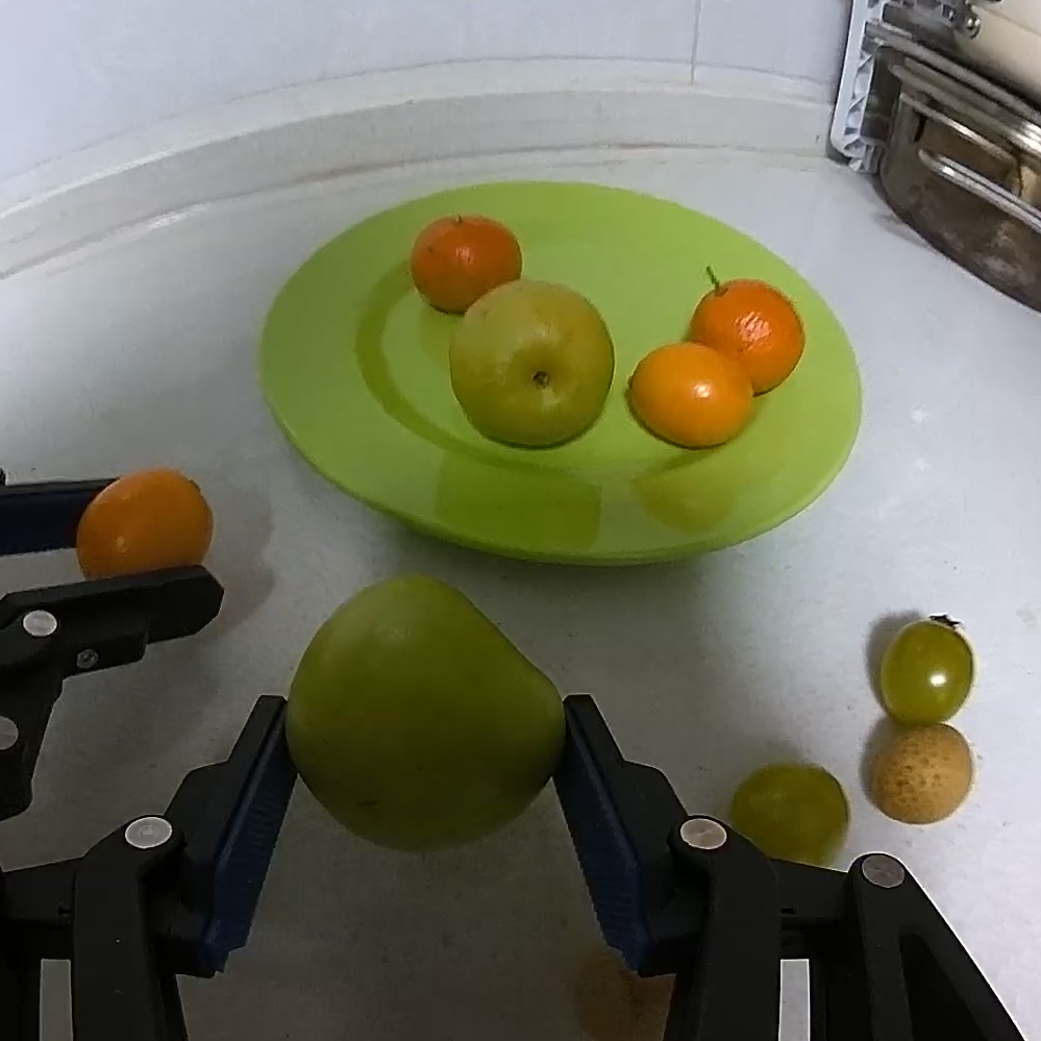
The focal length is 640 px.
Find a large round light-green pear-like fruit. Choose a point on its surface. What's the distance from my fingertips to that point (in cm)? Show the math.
Where the fingertips would meet: pixel (430, 711), depth ≈ 12.9 cm
Large round light-green pear-like fruit: pixel (423, 714), depth ≈ 9.5 cm
Forward = object depth − fingertip depth = 9.5 − 12.9 = -3.4 cm
Right of the fingertips ≈ -0.1 cm
Down from the fingertips ≈ -0.9 cm
Distance = √(forward² + right² + down²) = √((-3.4)² + (-0.1)² + (-0.9)²) = 3.5 cm
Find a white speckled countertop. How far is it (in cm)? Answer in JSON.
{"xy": [228, 1019], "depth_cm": 11.1}
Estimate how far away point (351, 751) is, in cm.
9.6
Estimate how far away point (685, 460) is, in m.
0.183
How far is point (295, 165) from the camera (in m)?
0.343
